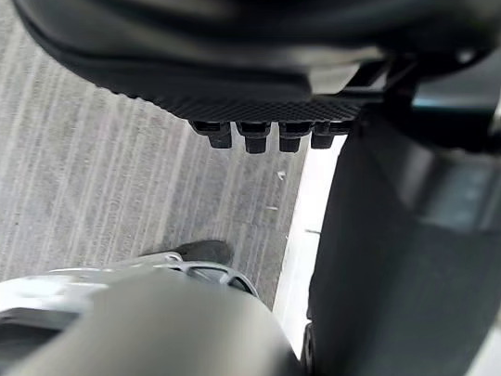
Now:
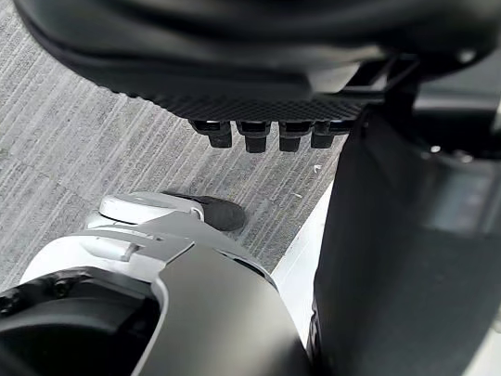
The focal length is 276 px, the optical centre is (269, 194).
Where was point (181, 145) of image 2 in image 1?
[139, 204]
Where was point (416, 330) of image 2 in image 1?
on the gripper
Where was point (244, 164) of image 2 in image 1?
[209, 199]
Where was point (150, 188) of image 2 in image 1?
[124, 257]
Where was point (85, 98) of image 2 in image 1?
[26, 196]
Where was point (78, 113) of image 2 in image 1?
[24, 213]
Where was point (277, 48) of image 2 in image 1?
on the gripper
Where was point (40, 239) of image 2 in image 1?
hidden
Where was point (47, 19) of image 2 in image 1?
on the gripper
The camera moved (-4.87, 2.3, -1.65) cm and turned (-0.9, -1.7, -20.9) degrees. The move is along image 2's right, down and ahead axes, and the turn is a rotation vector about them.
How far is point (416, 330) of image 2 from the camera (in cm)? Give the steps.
In image 1: it moves with the camera, so can't triangulate
Depth by eye ≈ 5.2 cm
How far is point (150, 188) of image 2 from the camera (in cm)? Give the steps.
In image 1: (124, 257)
Lens distortion: small
With the camera's turn undone = (124, 257) rotated by (0.9, 1.7, 20.9) degrees = (123, 198)
Parallax in x = 123 − 150 = -27 px
Pixels from centre = 123 − 269 = -146 px
Depth = (focal length × move right − pixels from centre × move ahead) ÷ parallax = (276 × (-4.87) − (-146) × (-1.65)) ÷ (-27) = (-1344.12 − 240.9) ÷ (-27) = -1585.02 ÷ (-27) = 58.7 cm
